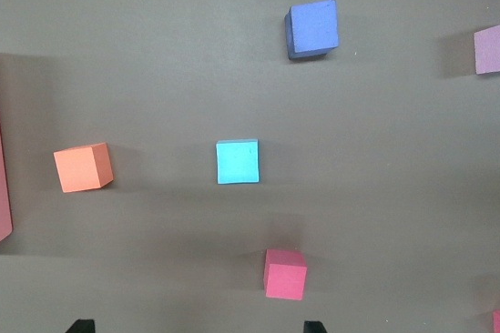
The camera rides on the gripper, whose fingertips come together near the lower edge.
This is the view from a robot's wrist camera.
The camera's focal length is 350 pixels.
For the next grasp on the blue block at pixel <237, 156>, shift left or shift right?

Right

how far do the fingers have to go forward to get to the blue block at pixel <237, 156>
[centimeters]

Approximately 35.6 centimeters

